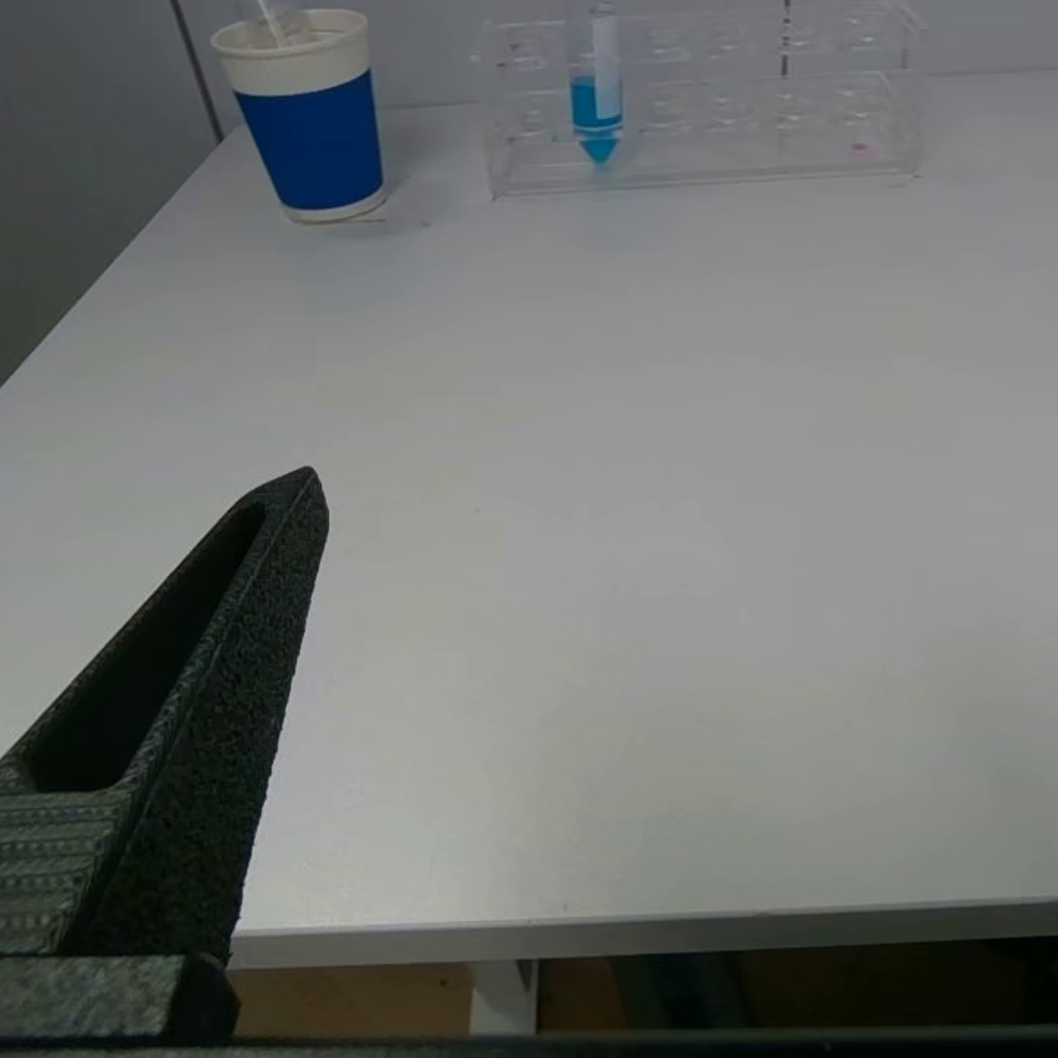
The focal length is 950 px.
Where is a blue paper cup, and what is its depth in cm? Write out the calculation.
Pixel: (301, 83)
Opposite edges: (250, 128), (374, 105)
Size in pixels = √((374 − 250)² + (128 − 105)²) = 126 px
True size ≈ 6.5 cm
Distance = focal length × true size / size in pixels = 950 × 6.5 / 126 = 49.0 cm
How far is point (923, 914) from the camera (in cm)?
21.5
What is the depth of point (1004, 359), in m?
0.377
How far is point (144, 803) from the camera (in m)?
0.074
